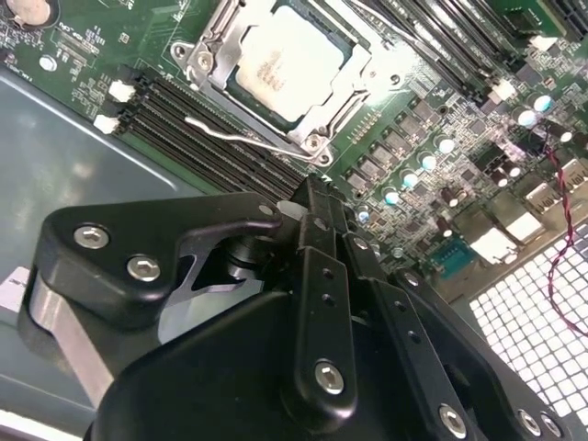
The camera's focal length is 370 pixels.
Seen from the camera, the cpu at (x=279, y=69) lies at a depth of 177 mm.
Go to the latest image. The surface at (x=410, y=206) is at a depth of 225 mm.
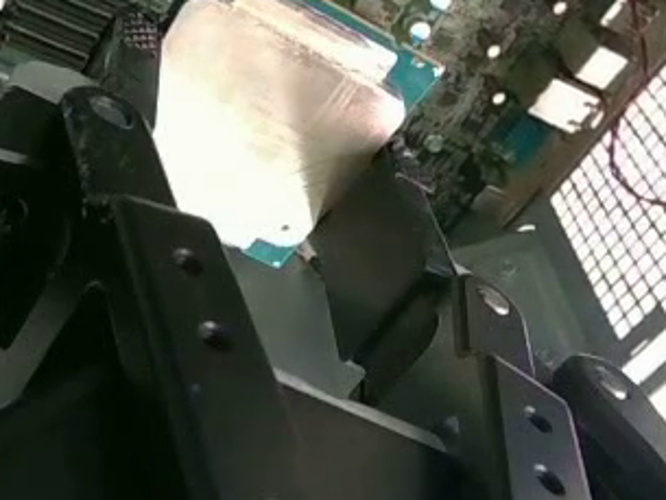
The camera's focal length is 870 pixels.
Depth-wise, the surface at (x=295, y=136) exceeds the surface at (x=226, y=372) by 71 mm.
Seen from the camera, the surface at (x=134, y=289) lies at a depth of 80 mm.
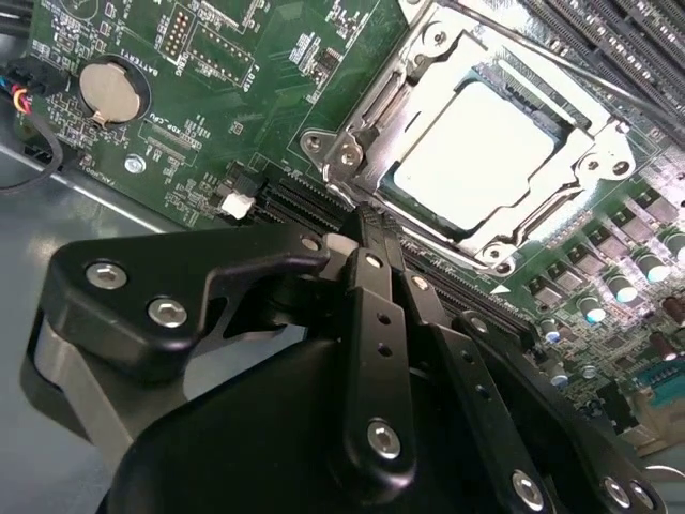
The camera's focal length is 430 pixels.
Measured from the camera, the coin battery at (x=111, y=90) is 140 mm away.
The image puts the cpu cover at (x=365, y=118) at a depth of 140 mm.
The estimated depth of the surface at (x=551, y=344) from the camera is 203 mm.
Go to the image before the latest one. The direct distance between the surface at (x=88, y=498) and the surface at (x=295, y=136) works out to 90 mm.
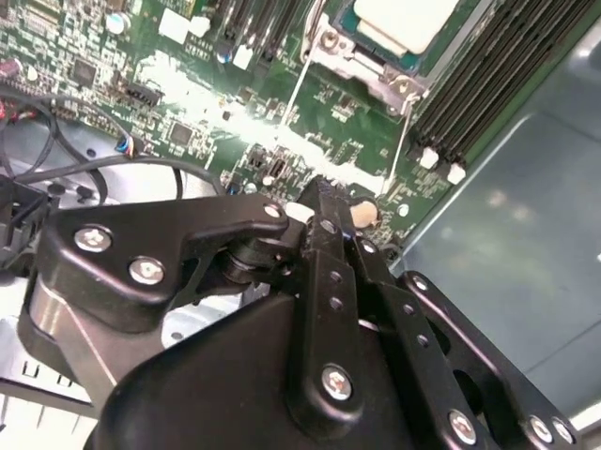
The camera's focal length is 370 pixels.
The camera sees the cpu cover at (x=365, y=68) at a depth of 192 mm.
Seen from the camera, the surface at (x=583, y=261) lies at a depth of 144 mm.
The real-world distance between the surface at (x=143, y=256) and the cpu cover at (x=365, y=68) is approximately 161 mm.
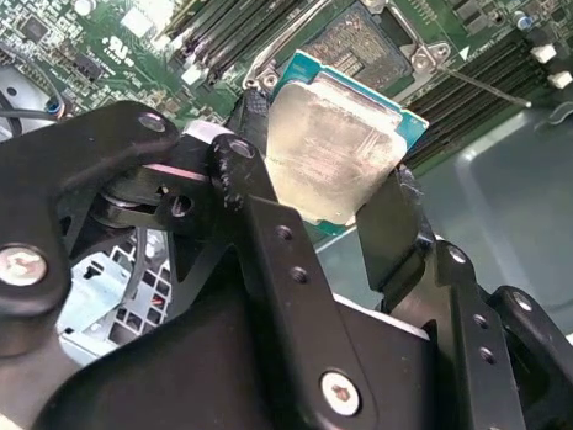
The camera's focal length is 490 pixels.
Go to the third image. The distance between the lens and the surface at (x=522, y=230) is 162 mm.
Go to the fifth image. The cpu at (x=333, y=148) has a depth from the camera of 144 mm.
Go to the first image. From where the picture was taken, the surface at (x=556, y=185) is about 198 mm away.
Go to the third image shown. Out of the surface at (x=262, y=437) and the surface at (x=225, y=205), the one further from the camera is the surface at (x=225, y=205).
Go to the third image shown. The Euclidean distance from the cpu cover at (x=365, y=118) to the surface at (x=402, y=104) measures 13 mm.
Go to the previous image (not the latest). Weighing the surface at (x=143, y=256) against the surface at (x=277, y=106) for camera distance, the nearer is the surface at (x=143, y=256).
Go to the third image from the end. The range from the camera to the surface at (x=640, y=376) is 210 mm.
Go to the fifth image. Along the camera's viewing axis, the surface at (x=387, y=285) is 131 mm out.
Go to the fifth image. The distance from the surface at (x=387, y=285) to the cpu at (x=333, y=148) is 42 mm.
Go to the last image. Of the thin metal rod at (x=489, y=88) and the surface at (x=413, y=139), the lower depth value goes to the surface at (x=413, y=139).
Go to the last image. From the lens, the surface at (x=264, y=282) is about 76 mm away.
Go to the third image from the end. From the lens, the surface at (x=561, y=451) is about 86 mm away.
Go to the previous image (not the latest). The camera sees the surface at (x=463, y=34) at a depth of 188 mm.
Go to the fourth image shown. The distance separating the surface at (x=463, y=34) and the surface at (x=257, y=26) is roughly 105 mm.
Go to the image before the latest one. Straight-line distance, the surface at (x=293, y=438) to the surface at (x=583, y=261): 143 mm.
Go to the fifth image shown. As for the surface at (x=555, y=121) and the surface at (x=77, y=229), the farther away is the surface at (x=555, y=121).
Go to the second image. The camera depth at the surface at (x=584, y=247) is 327 mm.
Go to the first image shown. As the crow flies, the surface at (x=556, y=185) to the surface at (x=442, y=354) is 155 mm.
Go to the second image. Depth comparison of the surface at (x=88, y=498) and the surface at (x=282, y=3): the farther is the surface at (x=282, y=3).
